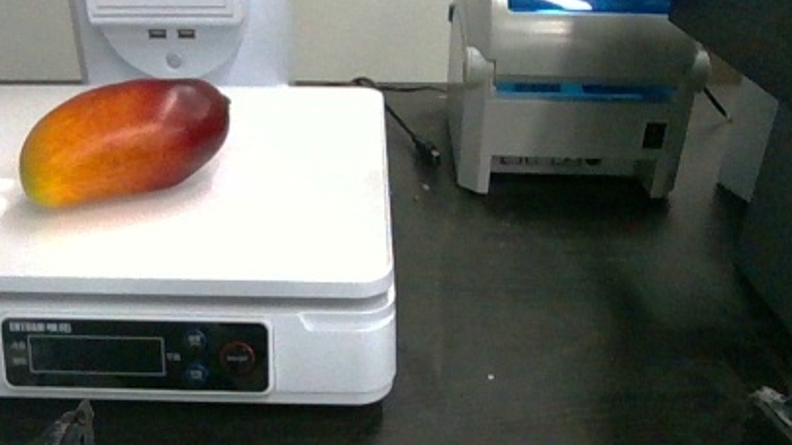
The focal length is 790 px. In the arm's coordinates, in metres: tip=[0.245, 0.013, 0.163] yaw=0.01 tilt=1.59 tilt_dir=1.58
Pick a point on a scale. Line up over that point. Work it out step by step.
Scale: at (165, 295)
Going straight down, the gripper lands: below the picture
Gap right in the picture ≈ -0.091 m
Gap up in the picture ≈ 0.240 m
Picture right, in the arm's axes = (cos(yaw), sin(yaw)) = (cos(0.01), sin(0.01)) = (1.000, 0.010)
Picture up, in the arm's axes = (-sin(yaw), cos(yaw)) = (-0.010, 1.000)
Move = gap right × picture right + gap up × picture up = -0.091 × (1.000, 0.010) + 0.240 × (-0.010, 1.000) = (-0.093, 0.239) m
Target = tip + move = (0.245, 0.013) + (-0.093, 0.239) = (0.152, 0.252) m
Distance to move = √((-0.093)² + 0.239²) = 0.256 m
Lined up before moving (within 0.02 m)? 0.256 ≥ 0.02, so no
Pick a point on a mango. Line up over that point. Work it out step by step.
Mango: at (130, 138)
Going straight down, the gripper lands: below the picture
Gap right in the picture ≈ -0.120 m
Gap up in the picture ≈ 0.316 m
Picture right, in the arm's axes = (cos(yaw), sin(yaw)) = (cos(0.01), sin(0.01)) = (1.000, 0.010)
Picture up, in the arm's axes = (-sin(yaw), cos(yaw)) = (-0.010, 1.000)
Move = gap right × picture right + gap up × picture up = -0.120 × (1.000, 0.010) + 0.316 × (-0.010, 1.000) = (-0.123, 0.315) m
Target = tip + move = (0.245, 0.013) + (-0.123, 0.315) = (0.122, 0.328) m
Distance to move = √((-0.123)² + 0.315²) = 0.338 m
Lined up before moving (within 0.02 m)? 0.338 ≥ 0.02, so no
